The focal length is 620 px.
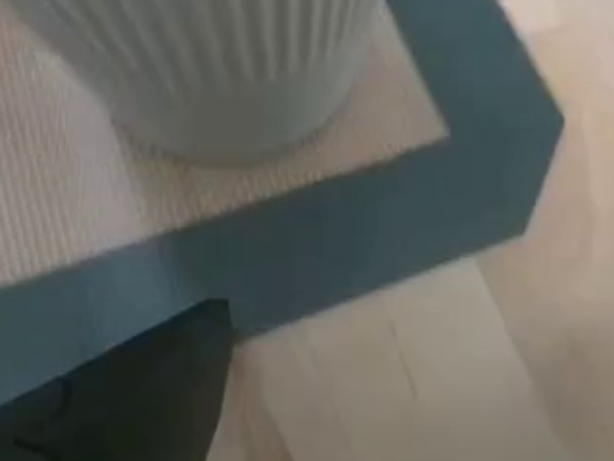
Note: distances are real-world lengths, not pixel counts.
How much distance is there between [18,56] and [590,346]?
0.139 metres

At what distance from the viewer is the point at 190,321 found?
0.097 metres

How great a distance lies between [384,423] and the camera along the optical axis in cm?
11.9

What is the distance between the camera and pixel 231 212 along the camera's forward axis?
0.436 ft

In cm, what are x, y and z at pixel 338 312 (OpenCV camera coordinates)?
(0.7, 1.6, 12.5)

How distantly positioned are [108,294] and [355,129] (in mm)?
62

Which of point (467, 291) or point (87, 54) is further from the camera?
point (467, 291)

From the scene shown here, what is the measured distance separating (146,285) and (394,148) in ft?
0.194

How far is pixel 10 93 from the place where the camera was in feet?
0.468

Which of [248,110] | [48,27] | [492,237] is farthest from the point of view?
[492,237]

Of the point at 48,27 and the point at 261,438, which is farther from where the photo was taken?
the point at 261,438

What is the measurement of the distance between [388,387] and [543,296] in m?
0.037

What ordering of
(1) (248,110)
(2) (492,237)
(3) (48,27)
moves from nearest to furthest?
(3) (48,27), (1) (248,110), (2) (492,237)

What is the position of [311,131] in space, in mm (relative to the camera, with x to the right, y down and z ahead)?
(1, -21, 133)

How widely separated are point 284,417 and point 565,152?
0.274ft

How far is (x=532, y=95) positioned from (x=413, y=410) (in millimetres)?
77

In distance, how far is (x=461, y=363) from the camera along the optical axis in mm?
122

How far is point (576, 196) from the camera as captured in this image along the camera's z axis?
0.132 m

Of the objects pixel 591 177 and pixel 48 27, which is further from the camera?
pixel 591 177

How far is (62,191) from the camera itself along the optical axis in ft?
0.444

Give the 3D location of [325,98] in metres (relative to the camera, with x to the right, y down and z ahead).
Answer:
(0.004, -0.026, 0.121)

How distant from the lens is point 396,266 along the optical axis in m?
0.128

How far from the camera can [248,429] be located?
11.9cm
